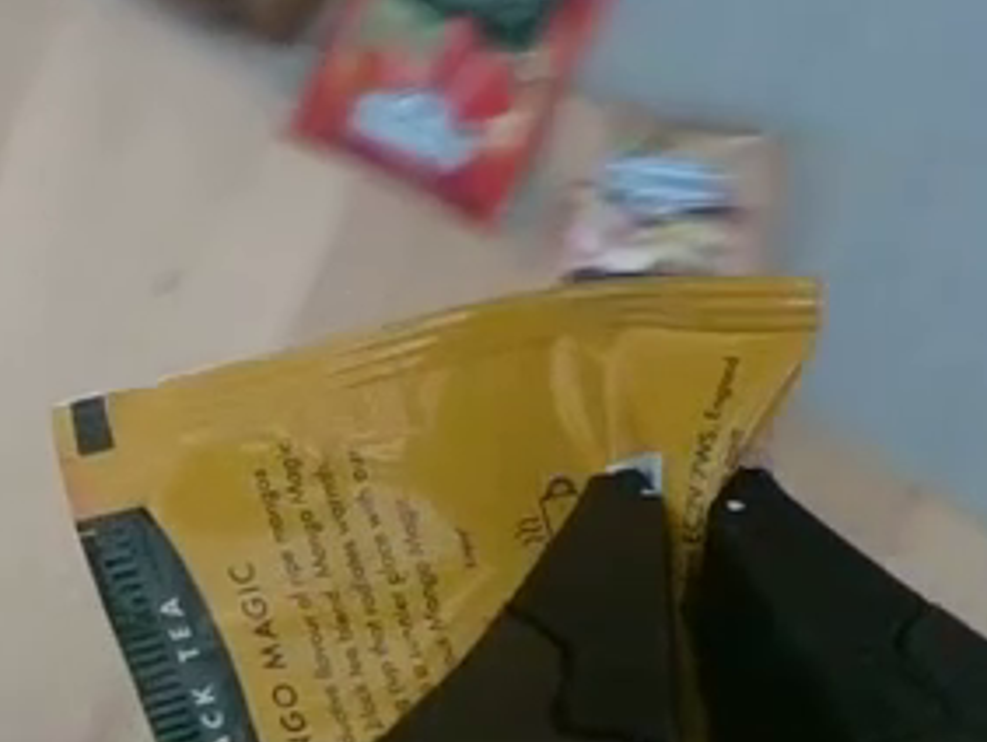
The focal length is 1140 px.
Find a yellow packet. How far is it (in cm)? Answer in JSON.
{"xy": [320, 495], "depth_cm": 10.7}
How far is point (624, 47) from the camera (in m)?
0.318
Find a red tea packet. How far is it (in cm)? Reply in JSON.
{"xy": [467, 12], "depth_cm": 31.4}
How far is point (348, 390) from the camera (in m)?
0.106
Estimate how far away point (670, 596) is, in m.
0.080
